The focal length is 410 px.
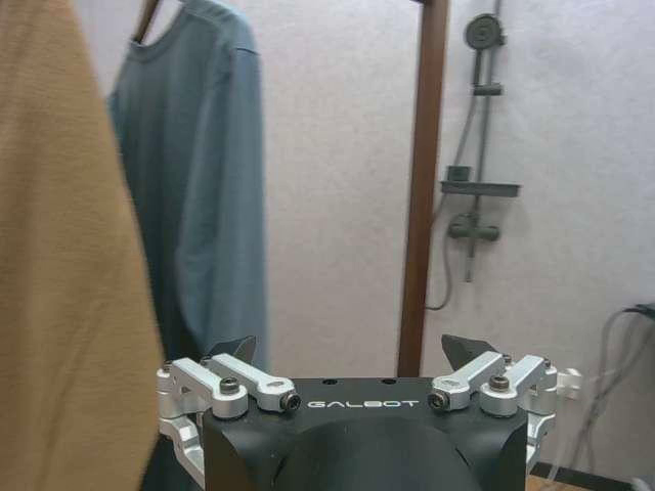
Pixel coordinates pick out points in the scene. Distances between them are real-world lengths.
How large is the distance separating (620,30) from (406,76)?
73.2 cm

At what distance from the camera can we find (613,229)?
4.695ft

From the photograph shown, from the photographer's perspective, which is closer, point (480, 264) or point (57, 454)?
point (57, 454)

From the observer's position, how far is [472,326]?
63.66 inches

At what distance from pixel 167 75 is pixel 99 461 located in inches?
15.97

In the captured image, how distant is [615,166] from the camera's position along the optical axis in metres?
1.412

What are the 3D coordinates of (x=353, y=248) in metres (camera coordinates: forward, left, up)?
(1.749, -0.103, 0.013)

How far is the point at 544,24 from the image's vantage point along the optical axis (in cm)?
144.3

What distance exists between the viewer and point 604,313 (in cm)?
146.1

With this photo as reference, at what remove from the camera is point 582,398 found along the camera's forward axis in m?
1.498

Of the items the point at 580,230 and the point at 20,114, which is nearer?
the point at 20,114

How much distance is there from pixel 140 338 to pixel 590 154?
1.609 meters

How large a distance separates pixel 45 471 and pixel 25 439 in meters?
0.027

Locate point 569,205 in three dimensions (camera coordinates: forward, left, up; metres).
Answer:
(1.468, -0.880, 0.169)

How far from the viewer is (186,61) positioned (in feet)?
1.426

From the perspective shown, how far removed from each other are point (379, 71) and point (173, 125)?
139.6 cm

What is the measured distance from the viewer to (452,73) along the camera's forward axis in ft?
5.030

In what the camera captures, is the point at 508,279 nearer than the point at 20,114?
No

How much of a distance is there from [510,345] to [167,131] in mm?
1500

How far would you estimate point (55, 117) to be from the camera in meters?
0.289

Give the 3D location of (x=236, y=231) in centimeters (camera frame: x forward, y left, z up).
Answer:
(36.1, 8.3, 1.7)
